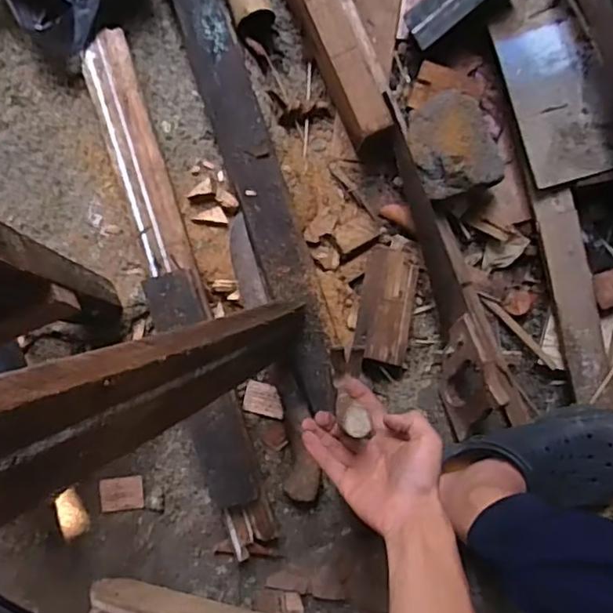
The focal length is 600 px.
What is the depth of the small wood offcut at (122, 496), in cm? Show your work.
Endpoints: (99, 494), (144, 494)
Real size: about 5.8 cm
Size in the image = 144 - 99 = 45 px
Depth = focal length * real size / size in the image = 600 * 5.8 / 45 = 77.3 cm
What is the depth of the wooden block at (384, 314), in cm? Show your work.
Endpoints: (396, 248), (377, 363)
Real size: about 14.9 cm
Size in the image = sqrt((396 - 377)^2 + (363 - 248)^2) = 117 px
Depth = focal length * real size / size in the image = 600 * 14.9 / 117 = 76.4 cm
